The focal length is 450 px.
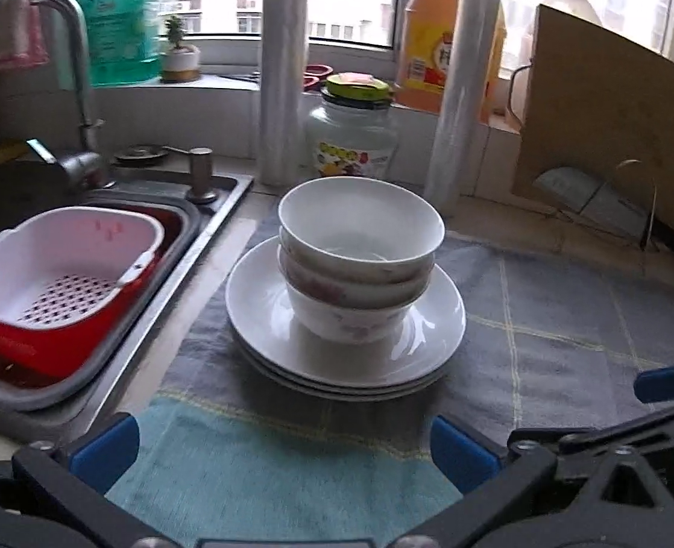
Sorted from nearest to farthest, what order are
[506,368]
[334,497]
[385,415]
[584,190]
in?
[334,497]
[385,415]
[506,368]
[584,190]

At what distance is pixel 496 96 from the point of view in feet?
1.899

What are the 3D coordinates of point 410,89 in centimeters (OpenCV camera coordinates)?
(10.6, -25.6, 58.6)

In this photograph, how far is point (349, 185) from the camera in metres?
0.349

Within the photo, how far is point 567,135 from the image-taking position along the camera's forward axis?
49.1 centimetres

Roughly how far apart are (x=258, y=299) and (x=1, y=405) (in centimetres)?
22.9

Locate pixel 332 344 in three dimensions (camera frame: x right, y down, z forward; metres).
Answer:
(-0.003, 0.052, 0.330)

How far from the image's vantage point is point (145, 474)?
0.829 ft

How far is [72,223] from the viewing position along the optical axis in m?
0.463

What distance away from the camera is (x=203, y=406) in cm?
30.5

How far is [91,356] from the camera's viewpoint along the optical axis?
1.081ft

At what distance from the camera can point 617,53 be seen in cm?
44.7

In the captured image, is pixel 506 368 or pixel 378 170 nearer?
pixel 506 368

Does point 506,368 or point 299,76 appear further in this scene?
point 299,76

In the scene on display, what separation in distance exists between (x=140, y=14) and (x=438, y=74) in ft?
1.554

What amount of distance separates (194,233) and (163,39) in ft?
1.369

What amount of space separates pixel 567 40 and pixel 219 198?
1.643 ft

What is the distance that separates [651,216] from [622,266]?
0.299 feet

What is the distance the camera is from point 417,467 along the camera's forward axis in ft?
0.950

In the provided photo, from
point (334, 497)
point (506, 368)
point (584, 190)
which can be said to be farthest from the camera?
point (584, 190)

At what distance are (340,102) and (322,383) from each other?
34.6cm

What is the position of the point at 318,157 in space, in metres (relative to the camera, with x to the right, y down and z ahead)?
(-0.021, -0.147, 0.557)

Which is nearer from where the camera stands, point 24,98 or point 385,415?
point 385,415
